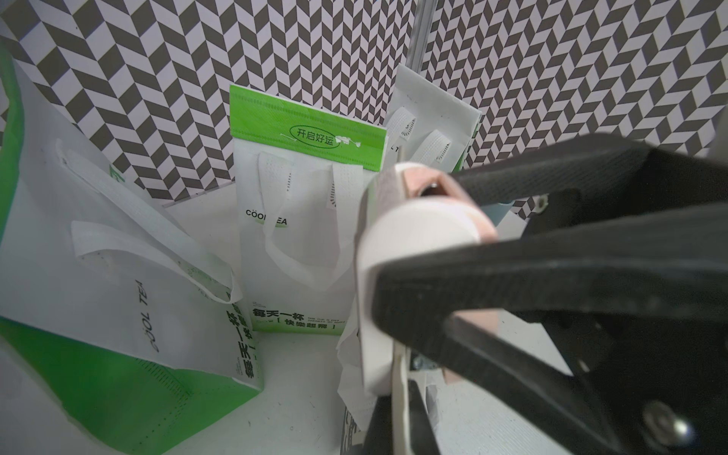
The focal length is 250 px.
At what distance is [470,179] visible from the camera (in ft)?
0.260

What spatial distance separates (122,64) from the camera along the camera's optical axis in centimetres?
31.2

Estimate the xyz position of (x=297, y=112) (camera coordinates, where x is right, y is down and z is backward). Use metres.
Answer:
(-0.068, -0.094, -0.194)

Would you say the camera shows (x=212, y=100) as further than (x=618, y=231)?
Yes

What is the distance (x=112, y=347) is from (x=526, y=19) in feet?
2.351

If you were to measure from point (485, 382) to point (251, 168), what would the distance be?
211mm

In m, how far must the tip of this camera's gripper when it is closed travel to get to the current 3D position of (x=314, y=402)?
0.266

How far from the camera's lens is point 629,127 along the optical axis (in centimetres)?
47.0

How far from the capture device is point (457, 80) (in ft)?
2.063

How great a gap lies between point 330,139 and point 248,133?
0.197 feet

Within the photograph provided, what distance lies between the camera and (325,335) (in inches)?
14.14

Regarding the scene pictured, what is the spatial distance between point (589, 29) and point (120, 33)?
27.21 inches

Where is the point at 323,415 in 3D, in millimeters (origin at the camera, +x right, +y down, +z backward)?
(-75, 191, -305)

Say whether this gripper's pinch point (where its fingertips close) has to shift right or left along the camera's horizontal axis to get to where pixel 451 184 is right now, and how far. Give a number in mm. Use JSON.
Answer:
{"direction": "right", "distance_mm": 17}

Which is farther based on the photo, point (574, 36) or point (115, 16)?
point (574, 36)

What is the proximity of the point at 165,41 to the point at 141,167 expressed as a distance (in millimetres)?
171

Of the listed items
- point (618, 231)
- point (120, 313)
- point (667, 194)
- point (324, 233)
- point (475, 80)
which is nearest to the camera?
point (618, 231)

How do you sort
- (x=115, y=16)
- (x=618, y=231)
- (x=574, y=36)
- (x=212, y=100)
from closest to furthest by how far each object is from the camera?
1. (x=618, y=231)
2. (x=115, y=16)
3. (x=212, y=100)
4. (x=574, y=36)

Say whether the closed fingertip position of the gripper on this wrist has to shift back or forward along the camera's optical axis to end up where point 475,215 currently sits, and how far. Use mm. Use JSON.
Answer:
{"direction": "back", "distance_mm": 38}

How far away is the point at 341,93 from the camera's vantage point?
56.6cm

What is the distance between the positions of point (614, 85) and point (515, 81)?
0.564 feet

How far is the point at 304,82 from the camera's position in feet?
1.605

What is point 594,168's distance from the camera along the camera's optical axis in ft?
0.251

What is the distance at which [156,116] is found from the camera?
361 mm

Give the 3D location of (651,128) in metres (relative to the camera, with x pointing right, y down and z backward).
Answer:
(0.468, -0.197, -0.452)

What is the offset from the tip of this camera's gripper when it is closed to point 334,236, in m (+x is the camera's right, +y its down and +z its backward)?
(-0.048, -0.057, -0.141)

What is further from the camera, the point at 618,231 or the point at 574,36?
the point at 574,36
